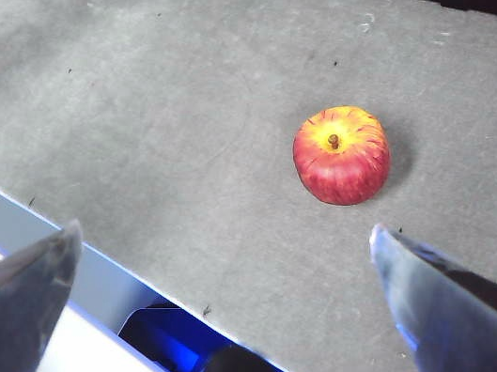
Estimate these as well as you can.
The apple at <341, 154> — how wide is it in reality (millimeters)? 66 mm or so.
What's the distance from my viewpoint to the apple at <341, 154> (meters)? I'd say 0.298 m.
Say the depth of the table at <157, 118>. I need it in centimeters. Looks like 43.4 cm.
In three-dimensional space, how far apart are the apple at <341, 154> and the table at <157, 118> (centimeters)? My estimate is 20.8 cm.
